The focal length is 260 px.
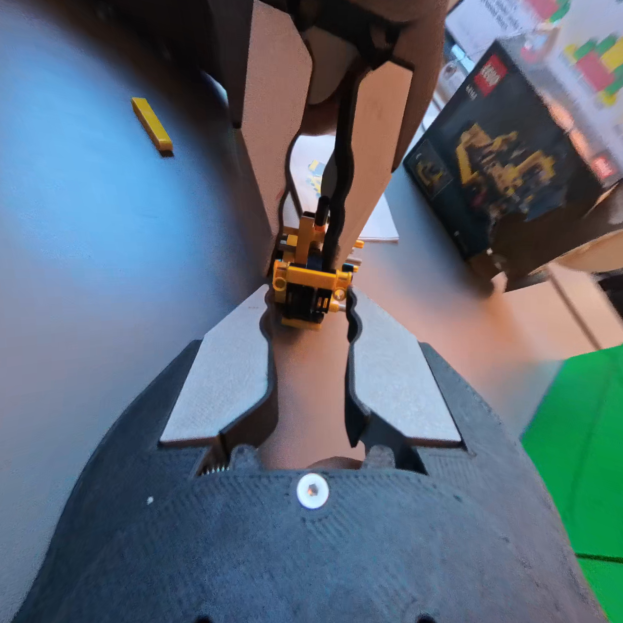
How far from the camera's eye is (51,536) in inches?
3.74

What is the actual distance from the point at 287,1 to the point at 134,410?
15.5 cm

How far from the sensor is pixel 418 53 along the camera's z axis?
11.3 centimetres

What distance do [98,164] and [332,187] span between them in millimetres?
137

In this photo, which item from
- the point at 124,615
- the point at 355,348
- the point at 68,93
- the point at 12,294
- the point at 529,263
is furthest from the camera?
the point at 529,263

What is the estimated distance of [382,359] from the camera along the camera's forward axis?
0.282ft

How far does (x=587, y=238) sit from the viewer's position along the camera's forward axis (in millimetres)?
209

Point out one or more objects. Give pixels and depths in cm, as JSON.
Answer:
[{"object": "loose yellow bar", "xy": [152, 124], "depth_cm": 16.8}, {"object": "white booklet", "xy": [377, 225], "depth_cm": 24.8}, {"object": "dark lego box", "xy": [499, 162], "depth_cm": 23.5}]

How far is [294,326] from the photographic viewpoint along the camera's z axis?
0.159 m

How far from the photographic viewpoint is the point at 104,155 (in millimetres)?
155

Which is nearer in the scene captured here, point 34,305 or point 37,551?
point 37,551

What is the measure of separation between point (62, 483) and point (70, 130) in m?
0.183

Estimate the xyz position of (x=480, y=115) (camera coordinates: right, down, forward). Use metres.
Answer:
(0.150, -0.174, 0.232)

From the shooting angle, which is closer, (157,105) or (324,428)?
(324,428)

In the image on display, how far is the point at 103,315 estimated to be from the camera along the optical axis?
12.6 cm

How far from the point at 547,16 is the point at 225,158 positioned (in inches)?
13.45

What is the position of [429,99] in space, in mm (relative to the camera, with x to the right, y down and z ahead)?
(54, -98, 120)

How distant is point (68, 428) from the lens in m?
0.107
